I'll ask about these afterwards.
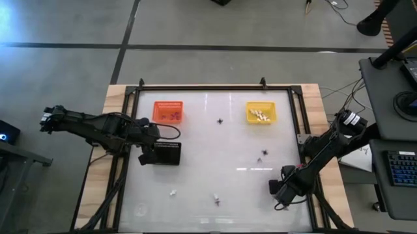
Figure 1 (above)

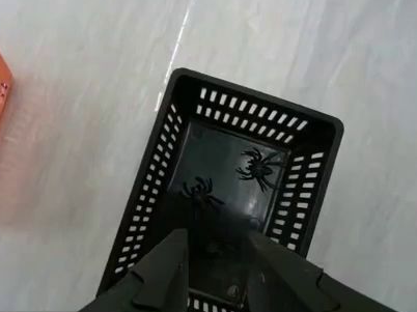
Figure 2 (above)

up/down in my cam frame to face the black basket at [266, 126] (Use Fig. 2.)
up
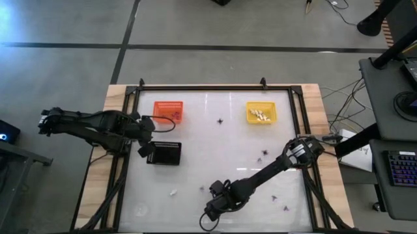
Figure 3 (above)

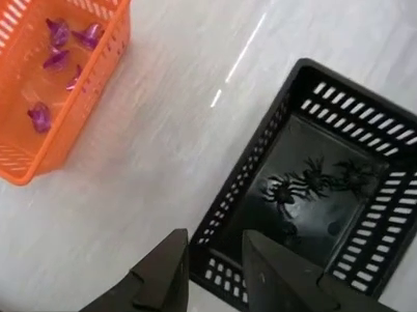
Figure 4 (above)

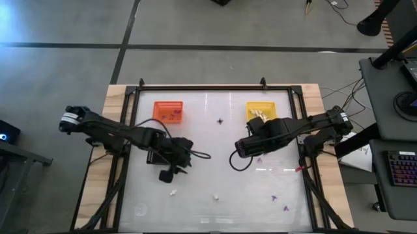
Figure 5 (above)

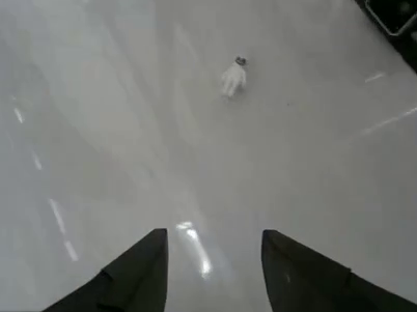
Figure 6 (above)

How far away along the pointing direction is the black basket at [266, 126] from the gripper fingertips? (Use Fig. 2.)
~14.1 centimeters
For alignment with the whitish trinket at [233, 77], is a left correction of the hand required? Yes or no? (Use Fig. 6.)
no
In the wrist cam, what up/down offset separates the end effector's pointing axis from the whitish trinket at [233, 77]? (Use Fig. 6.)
up by 4.6 centimeters
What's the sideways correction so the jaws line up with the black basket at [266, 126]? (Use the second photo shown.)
right by 4.7 centimeters
